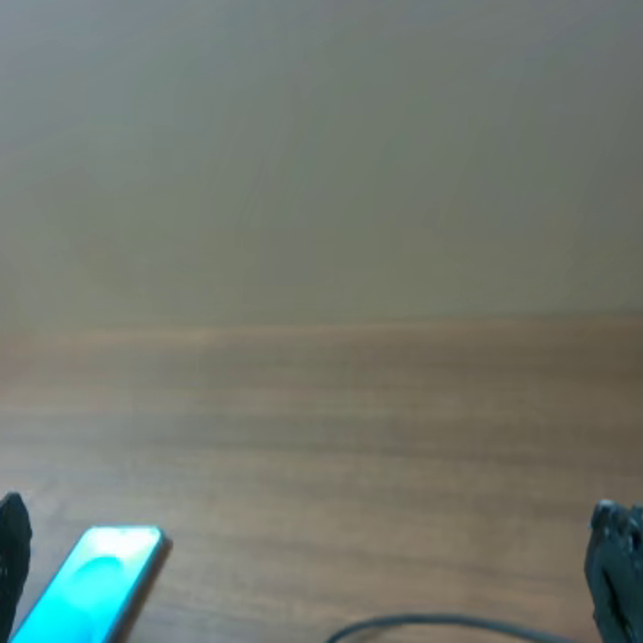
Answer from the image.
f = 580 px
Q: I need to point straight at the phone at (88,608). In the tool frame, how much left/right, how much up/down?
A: You'd move 14.5 cm left and 25.4 cm down.
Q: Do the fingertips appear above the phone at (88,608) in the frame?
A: Yes.
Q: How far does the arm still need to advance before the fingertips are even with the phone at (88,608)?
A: Approximately 18.9 cm.
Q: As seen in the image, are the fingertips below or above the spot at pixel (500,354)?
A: The fingertips appear below the spot at pixel (500,354) in the image.
